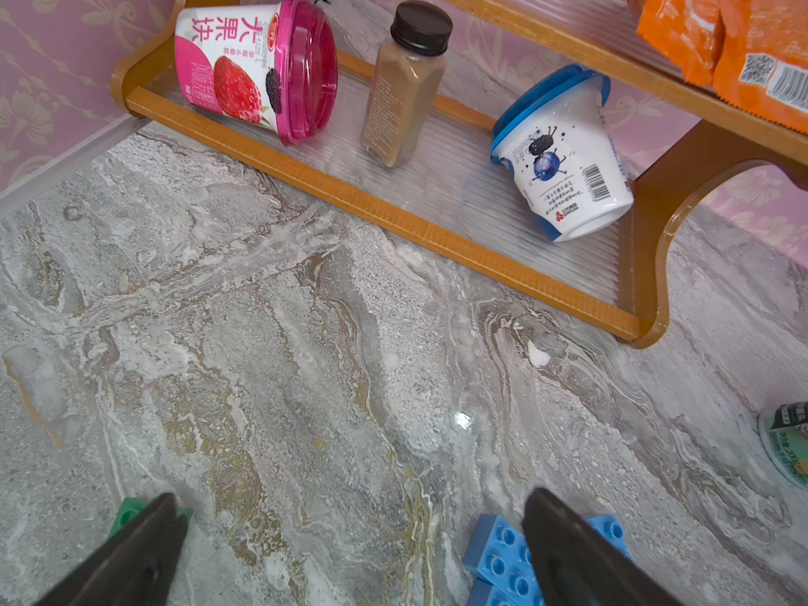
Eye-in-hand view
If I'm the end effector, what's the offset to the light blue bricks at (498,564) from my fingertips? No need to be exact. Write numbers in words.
eighty-one millimetres right, one hundred twenty-four millimetres down and fifty-four millimetres forward
